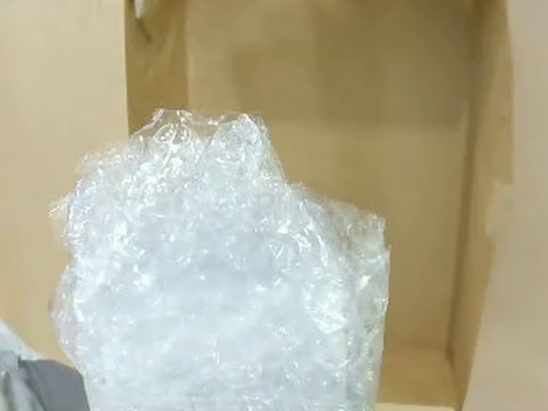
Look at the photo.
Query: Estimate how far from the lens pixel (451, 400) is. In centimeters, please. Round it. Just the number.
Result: 31
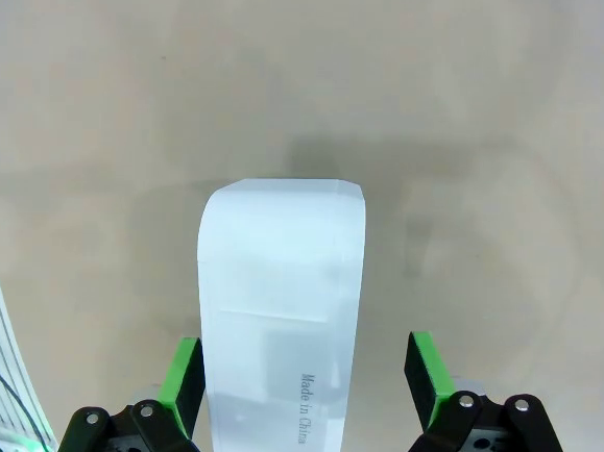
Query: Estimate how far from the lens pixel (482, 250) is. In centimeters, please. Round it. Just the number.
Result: 17
